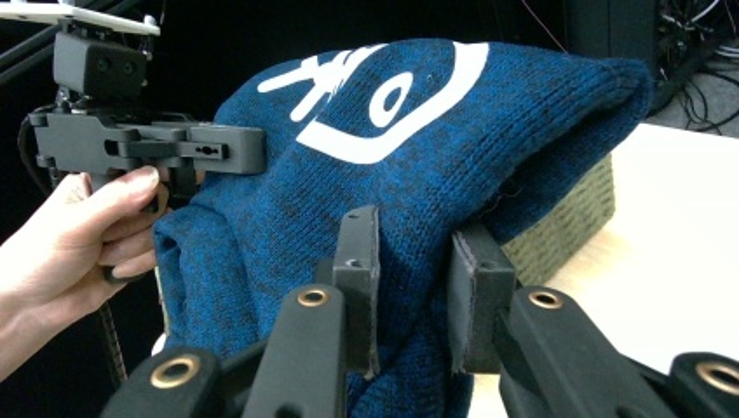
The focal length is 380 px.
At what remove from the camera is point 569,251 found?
332mm

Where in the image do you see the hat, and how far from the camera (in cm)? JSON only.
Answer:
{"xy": [410, 138], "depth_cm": 9.8}

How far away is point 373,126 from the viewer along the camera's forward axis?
12.0cm

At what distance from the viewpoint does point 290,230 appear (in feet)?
0.41

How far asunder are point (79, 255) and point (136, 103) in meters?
0.10

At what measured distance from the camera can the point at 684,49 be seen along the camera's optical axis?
4.206ft

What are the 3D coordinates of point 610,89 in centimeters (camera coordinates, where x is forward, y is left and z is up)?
(8.1, -5.2, 2.6)

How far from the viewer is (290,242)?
12.5 cm

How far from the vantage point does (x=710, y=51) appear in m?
1.29

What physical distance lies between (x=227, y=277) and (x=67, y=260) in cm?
14.9

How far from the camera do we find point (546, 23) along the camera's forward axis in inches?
52.39

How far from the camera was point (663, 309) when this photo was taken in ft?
0.93

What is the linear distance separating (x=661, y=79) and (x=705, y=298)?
4.199ft

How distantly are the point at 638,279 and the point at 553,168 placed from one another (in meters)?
0.28

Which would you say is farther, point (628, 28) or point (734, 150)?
point (628, 28)

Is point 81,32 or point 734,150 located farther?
point 734,150

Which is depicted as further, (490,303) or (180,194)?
(180,194)

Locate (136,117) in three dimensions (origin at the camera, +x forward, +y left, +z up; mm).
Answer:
(235, 145, 57)
